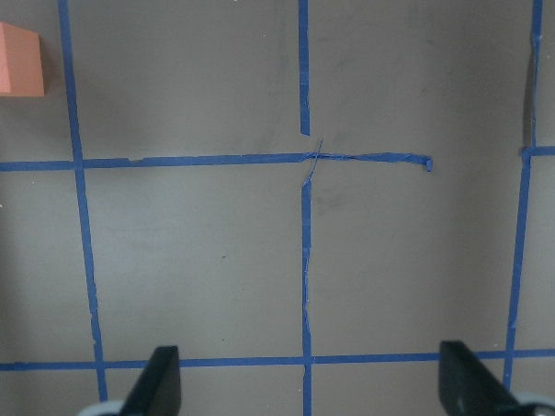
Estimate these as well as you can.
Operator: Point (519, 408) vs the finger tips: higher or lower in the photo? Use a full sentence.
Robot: In the photo, point (519, 408) appears lower than the finger tips.
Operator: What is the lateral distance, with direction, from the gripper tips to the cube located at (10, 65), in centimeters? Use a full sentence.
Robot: The sideways correction needed to align the end effector with the cube located at (10, 65) is 25.4 cm to the left.
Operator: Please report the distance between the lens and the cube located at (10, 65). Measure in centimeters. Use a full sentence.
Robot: The cube located at (10, 65) has a depth from the camera of 38.9 cm.
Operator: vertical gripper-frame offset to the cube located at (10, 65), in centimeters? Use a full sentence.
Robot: The end-effector-frame vertical offset from the gripper line to the cube located at (10, 65) comes out to 15.3 cm up.
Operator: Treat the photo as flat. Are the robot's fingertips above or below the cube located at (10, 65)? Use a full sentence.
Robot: In the photo, the robot's fingertips are below the cube located at (10, 65).
